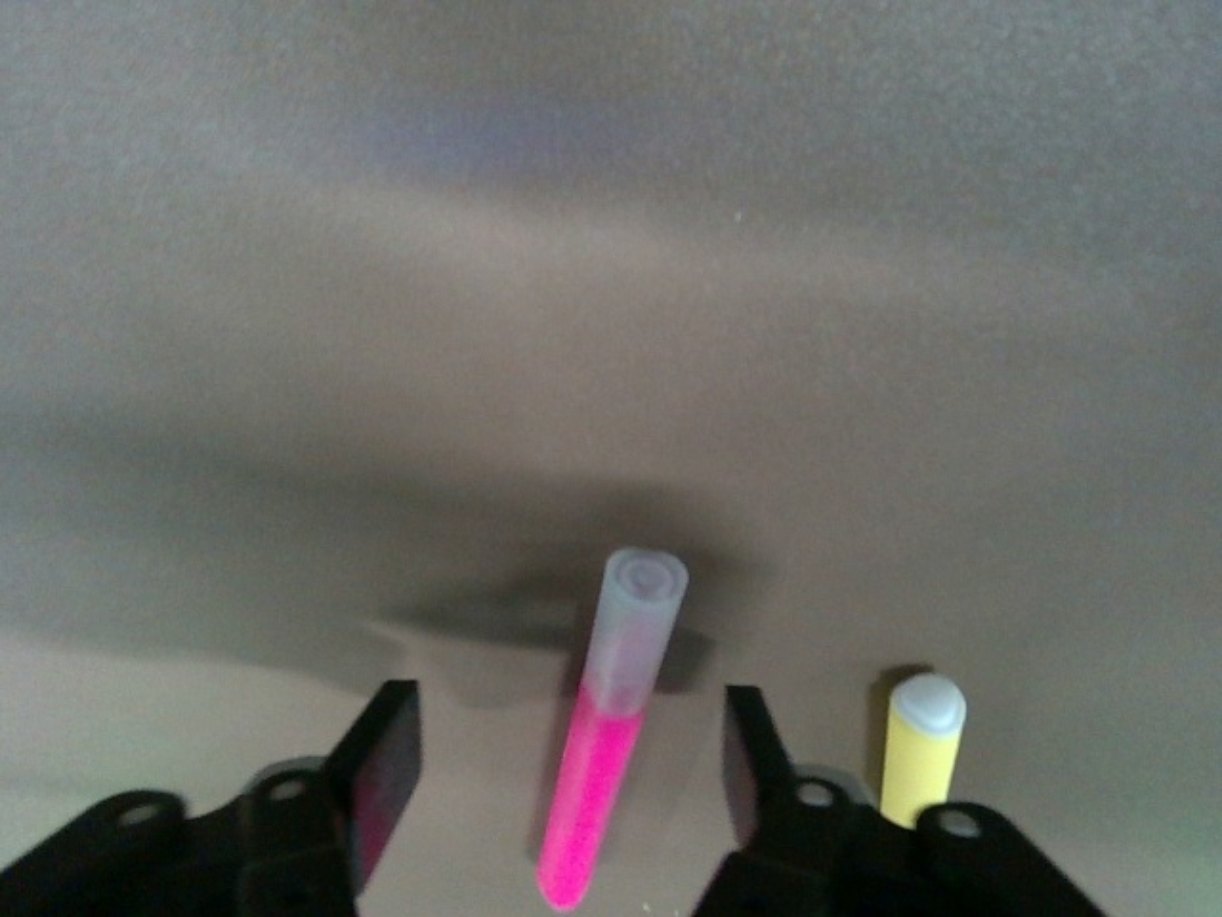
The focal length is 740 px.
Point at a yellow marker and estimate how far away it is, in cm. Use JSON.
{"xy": [923, 755], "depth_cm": 16.5}
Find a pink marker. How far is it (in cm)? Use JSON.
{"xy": [602, 784], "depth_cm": 17.0}
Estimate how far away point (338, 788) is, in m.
0.12
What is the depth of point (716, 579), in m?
0.14
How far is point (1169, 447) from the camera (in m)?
0.12
